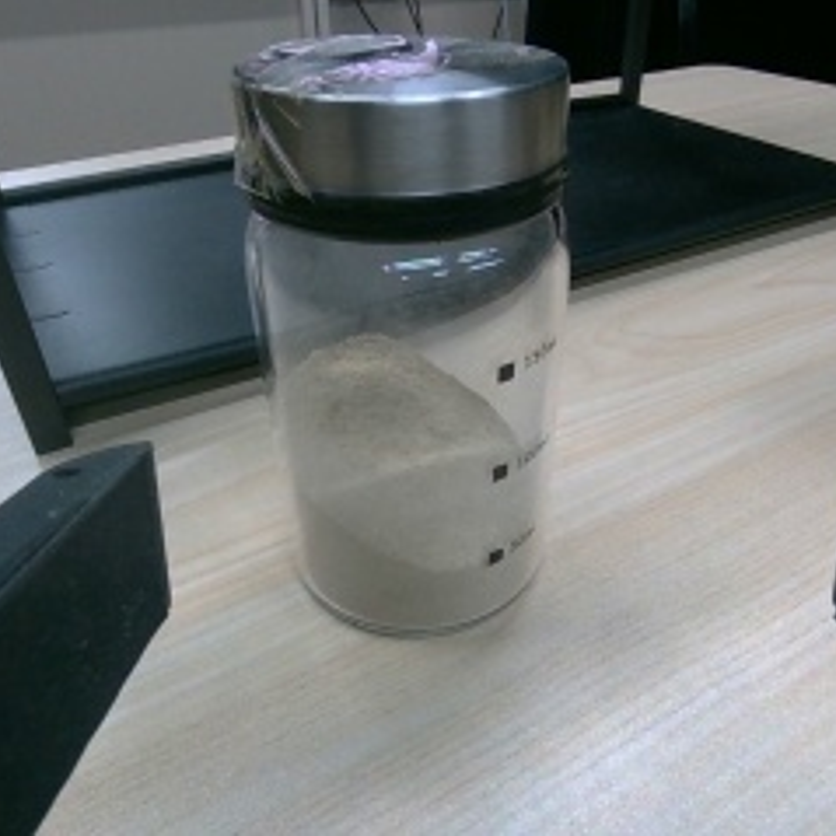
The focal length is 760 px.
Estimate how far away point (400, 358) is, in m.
0.123
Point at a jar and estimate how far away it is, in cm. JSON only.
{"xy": [400, 127], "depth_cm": 10.3}
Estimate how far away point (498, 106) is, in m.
0.105
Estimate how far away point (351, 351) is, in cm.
12.3
